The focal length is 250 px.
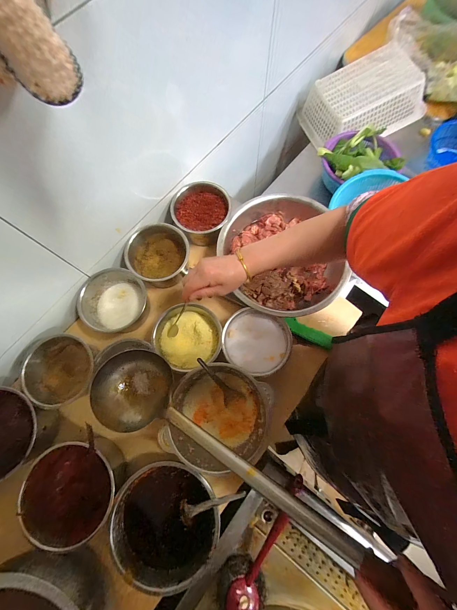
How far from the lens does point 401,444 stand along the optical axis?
370 mm

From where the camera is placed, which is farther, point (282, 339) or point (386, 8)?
point (386, 8)

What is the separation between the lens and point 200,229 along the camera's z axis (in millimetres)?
574

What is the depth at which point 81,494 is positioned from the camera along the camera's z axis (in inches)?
18.34

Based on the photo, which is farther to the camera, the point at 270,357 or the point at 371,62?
the point at 371,62

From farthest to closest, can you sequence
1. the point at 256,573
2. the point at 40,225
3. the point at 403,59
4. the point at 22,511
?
the point at 403,59
the point at 256,573
the point at 22,511
the point at 40,225

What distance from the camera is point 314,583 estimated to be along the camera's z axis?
0.518 meters

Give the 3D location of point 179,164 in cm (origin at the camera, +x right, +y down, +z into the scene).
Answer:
(-25.1, -71.9, 127.6)

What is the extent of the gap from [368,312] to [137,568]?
653 millimetres

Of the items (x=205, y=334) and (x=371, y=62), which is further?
(x=371, y=62)

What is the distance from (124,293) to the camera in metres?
0.564

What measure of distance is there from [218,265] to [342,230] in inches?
7.74

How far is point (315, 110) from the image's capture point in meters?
0.721

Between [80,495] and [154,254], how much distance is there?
1.643 ft

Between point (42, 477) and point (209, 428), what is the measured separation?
311mm

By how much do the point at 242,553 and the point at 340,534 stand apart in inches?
13.63

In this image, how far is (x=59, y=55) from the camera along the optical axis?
6.59 inches

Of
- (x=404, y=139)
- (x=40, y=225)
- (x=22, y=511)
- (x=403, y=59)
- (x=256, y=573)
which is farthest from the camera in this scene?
(x=404, y=139)

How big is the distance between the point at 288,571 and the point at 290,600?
4.7 cm

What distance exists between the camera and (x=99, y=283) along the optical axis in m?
0.538

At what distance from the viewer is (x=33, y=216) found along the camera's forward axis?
354 millimetres

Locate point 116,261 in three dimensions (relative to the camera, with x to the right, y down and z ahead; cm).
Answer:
(-24.1, -9.3, 53.8)

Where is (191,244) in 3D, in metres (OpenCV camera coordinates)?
(-0.093, -0.150, 0.620)
